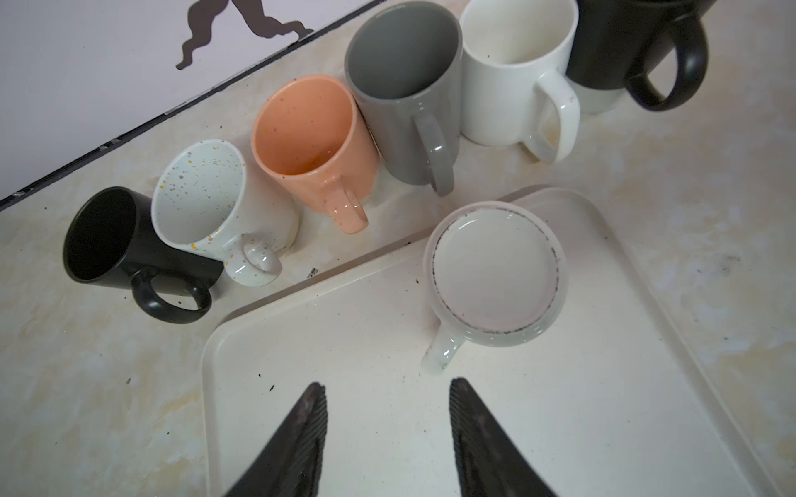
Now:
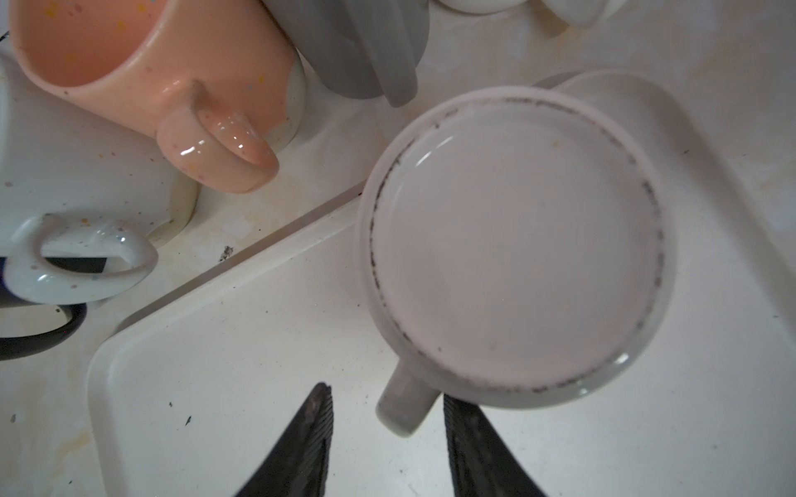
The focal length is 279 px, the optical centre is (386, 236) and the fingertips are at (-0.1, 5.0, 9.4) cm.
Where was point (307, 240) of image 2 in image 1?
[372, 269]
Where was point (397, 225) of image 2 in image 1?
[447, 259]
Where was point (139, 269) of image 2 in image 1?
[276, 273]
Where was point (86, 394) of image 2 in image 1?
[201, 363]
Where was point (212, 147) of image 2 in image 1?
[350, 209]
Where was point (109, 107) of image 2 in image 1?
[303, 186]
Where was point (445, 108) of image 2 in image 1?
[470, 207]
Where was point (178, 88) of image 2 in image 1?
[334, 179]
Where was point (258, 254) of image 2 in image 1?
[338, 275]
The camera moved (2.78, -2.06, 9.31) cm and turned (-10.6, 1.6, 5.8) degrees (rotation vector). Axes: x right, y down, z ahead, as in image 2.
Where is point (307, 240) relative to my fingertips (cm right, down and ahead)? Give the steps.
In image 1: (372, 269)
Lens distortion: small
Corrected for the turn = (372, 269) rotated by (10.6, -1.6, -5.8) degrees = (365, 219)
Shift in x = 365 - 307 = 58 px
Pixels from centre = 365 - 386 = -21 px
Depth = (focal length * move right - pixels from centre * move ahead) / shift = (279 * 2.78 - (-21) * 9.31) / 58 = (775.62 - (-195.51)) / 58 = 971.13 / 58 = 16.7 cm
Right of the camera = (x - centre x) * depth / focal length = (307 - 386) * 16.7 / 279 = -4.7 cm
Down from the camera = (y - centre y) * depth / focal length = (240 - 236) * 16.7 / 279 = 0.2 cm
Offset = (right, down, depth) - fingertips = (-4.7, 0.2, 16.7) - (-0.1, 5.0, 9.4) = (-4.6, -4.8, 7.3) cm
Between the fingers? no
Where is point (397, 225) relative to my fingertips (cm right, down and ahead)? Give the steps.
In image 1: (447, 259)
Lens distortion: small
Corrected for the turn = (447, 259) rotated by (10.6, -1.6, -5.8) degrees = (438, 201)
Shift in x = 438 - 397 = 41 px
Pixels from centre = 438 - 386 = 52 px
Depth = (focal length * move right - pixels from centre * move ahead) / shift = (279 * 2.78 - 52 * 9.31) / 41 = (775.62 - 484.12) / 41 = 291.5 / 41 = 7.1 cm
Right of the camera = (x - centre x) * depth / focal length = (397 - 386) * 7.1 / 279 = 0.3 cm
Down from the camera = (y - centre y) * depth / focal length = (225 - 236) * 7.1 / 279 = -0.3 cm
Offset = (right, down, depth) - fingertips = (0.3, -0.3, 7.1) - (-0.1, 5.0, 9.4) = (0.4, -5.3, -2.3) cm
Between the fingers? no
